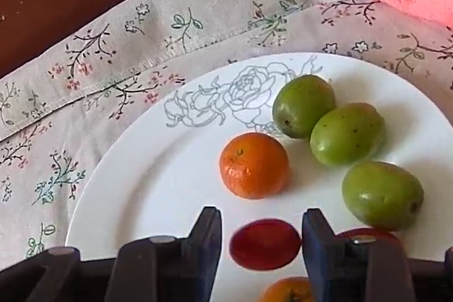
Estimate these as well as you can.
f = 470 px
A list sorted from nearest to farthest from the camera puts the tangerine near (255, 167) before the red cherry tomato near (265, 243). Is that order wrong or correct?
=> Wrong.
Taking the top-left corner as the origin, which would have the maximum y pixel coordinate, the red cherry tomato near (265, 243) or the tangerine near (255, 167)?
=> The red cherry tomato.
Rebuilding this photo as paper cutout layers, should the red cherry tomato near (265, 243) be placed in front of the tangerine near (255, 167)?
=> Yes.
